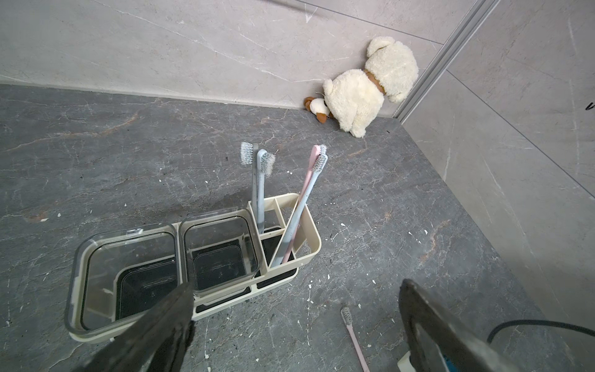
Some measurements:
distance left right from fingers to the pink brush @ x=317, y=151?
Right 2.3 centimetres.
Do you know how far the fingertips are from the grey toothbrush @ x=345, y=314?
27.8 centimetres.
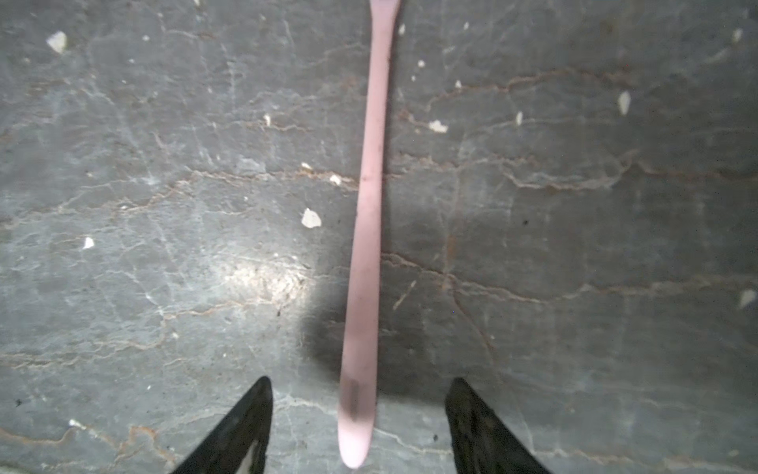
distance left right from fingers to the pink toothbrush?
Left 0.4 centimetres.
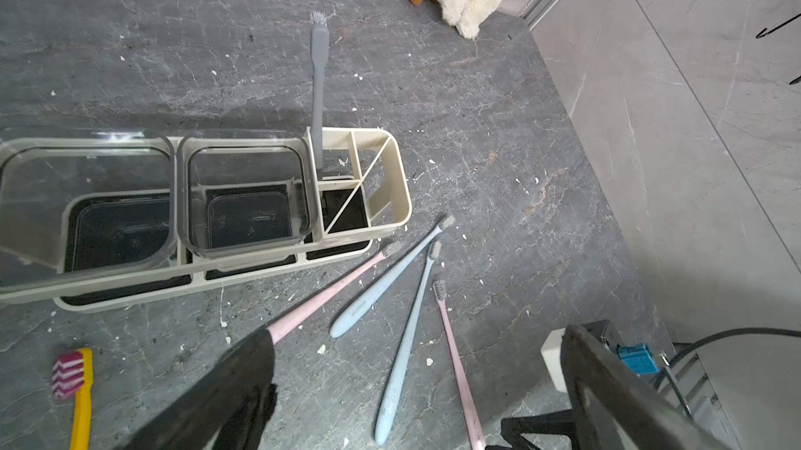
distance left right from fingers to the pale pink toothbrush @ x=282, y=327?
Left 11.9 centimetres.
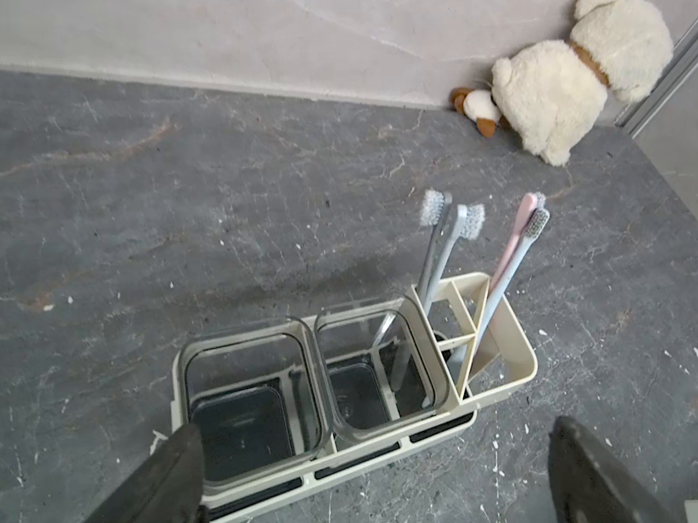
distance left right from fingers to the pink brush?
Right 10.9 centimetres.
